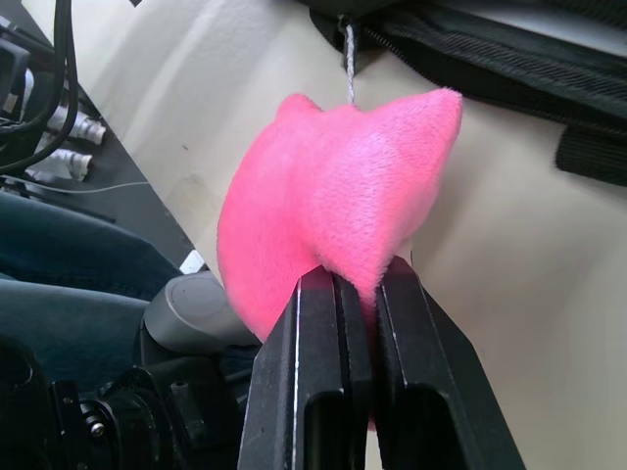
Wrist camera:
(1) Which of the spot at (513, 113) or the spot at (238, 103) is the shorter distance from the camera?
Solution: Should be the spot at (513, 113).
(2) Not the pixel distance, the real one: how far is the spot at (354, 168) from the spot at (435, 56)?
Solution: I'd say 8.9 centimetres.
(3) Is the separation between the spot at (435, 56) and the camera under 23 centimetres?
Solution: Yes.
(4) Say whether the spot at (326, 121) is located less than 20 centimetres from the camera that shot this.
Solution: Yes.
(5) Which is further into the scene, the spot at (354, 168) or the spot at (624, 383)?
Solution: The spot at (624, 383) is the more distant one.
